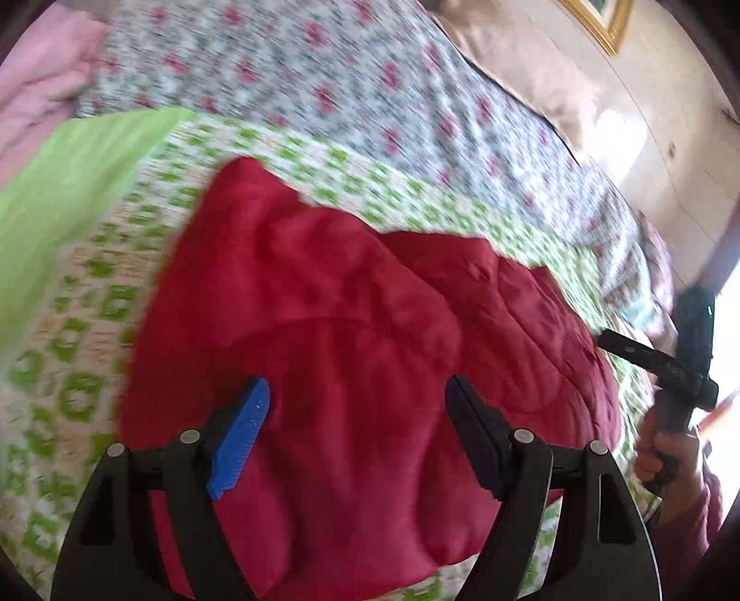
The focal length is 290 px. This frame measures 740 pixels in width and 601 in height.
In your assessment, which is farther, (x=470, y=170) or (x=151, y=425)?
(x=470, y=170)

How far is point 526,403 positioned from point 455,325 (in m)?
0.079

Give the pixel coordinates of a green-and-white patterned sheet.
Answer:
[83,370]

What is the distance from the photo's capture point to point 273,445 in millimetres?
120

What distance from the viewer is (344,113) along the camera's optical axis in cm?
41.4

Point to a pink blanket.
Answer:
(36, 93)

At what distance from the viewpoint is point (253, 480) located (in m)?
0.108

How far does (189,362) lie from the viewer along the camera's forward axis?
13.1cm

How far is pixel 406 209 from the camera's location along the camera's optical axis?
0.476m

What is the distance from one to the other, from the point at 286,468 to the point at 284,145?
0.453m

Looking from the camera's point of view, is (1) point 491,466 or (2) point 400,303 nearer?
(1) point 491,466

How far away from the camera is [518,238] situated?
56.5 centimetres

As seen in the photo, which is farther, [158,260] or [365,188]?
[365,188]

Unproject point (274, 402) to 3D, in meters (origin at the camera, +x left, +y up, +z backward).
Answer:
(0.041, -0.050, -0.131)

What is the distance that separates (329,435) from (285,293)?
86mm

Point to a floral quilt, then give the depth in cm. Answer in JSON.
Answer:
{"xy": [370, 93], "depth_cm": 38.6}

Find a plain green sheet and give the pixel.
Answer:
(69, 175)

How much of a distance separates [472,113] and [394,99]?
6.15 inches

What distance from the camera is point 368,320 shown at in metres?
0.175

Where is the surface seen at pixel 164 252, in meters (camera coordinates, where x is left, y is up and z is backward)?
(0.202, 0.053, -0.247)

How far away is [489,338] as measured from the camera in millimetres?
196

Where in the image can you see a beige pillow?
(531, 78)

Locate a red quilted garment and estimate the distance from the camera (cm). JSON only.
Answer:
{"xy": [347, 301], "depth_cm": 17.8}
